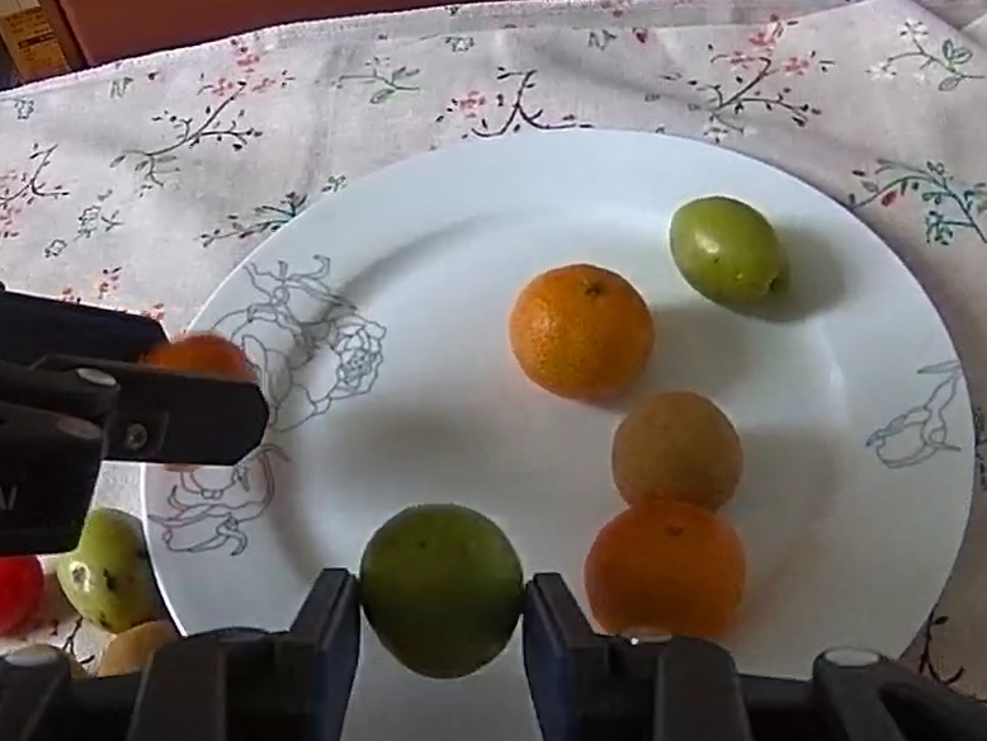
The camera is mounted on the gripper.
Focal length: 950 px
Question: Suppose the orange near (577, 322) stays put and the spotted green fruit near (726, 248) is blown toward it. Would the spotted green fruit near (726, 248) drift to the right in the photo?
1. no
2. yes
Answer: 1

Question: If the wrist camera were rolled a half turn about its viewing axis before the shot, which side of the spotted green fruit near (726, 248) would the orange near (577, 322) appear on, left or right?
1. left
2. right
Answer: 2

